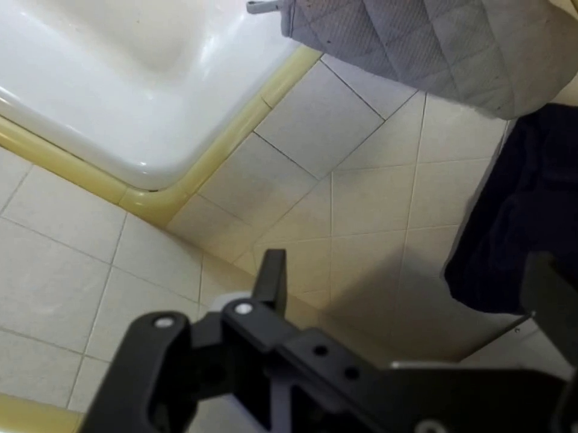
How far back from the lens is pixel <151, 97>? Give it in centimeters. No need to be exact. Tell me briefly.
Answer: 61 cm.
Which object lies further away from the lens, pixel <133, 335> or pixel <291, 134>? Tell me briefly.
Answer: Pixel <291, 134>.
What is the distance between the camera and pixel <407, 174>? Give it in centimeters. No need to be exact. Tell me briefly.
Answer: Somewhere near 55 cm.
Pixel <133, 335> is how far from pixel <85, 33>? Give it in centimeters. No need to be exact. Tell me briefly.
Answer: Around 58 cm, point to point.
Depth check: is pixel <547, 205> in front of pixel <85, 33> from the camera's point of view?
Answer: Yes
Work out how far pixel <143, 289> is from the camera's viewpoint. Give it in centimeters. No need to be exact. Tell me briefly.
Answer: Roughly 49 cm from the viewpoint.
